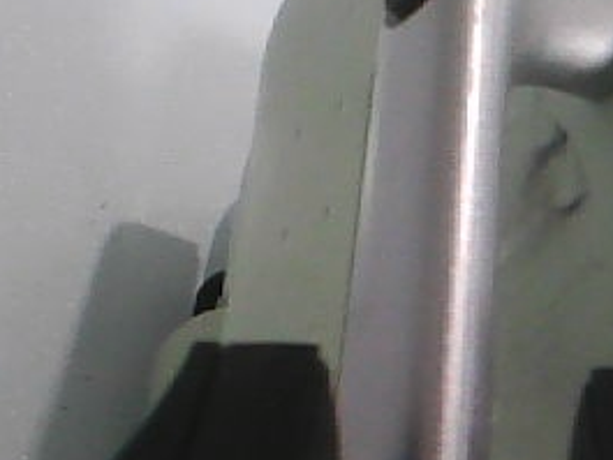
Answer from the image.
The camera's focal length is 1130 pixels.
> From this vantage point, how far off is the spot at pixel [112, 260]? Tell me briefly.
Roughly 14.4 in from the viewpoint.
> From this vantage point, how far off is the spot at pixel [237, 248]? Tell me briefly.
Roughly 9.3 in from the viewpoint.
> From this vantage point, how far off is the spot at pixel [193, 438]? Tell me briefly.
Roughly 3.9 in from the viewpoint.
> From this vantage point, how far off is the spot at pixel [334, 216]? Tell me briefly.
Roughly 7.9 in from the viewpoint.
